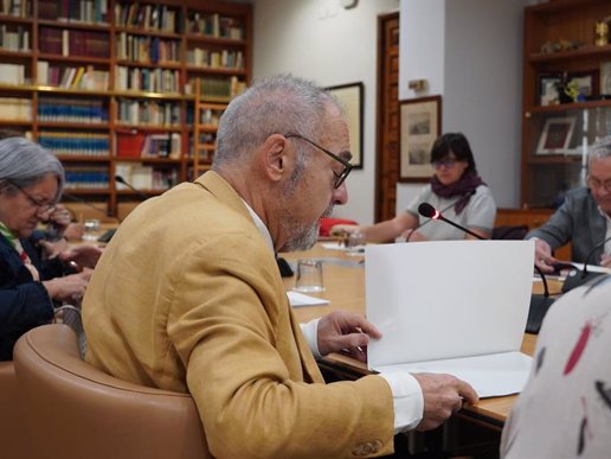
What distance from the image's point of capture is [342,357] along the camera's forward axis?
1547 millimetres

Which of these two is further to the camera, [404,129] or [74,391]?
[404,129]

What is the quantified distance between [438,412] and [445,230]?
3.00 m

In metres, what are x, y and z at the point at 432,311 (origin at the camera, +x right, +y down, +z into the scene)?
(0.24, 0.15, 1.43)

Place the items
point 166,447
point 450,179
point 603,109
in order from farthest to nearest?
1. point 603,109
2. point 450,179
3. point 166,447

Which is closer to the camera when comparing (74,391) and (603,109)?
(74,391)

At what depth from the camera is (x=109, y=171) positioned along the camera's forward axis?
7.97 m

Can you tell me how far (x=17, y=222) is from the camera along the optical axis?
218cm

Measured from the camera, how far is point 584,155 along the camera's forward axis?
207 inches

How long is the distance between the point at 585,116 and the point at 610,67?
37 cm

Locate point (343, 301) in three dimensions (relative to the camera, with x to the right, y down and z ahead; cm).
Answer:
(11, 21, 223)

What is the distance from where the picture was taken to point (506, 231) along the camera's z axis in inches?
153

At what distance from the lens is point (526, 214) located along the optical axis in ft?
17.7

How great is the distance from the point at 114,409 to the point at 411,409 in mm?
422

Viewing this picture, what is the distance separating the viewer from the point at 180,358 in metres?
1.10

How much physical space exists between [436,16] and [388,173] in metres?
1.70

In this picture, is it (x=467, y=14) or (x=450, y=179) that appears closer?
(x=450, y=179)

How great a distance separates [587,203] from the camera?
3.47m

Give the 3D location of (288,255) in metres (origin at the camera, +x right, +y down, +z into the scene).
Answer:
(-0.08, 0.12, 3.57)

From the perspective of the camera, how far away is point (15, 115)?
24.6 ft

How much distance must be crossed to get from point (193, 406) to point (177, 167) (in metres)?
7.53

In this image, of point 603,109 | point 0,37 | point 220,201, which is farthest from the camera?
point 0,37

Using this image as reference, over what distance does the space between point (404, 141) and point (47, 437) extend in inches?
197
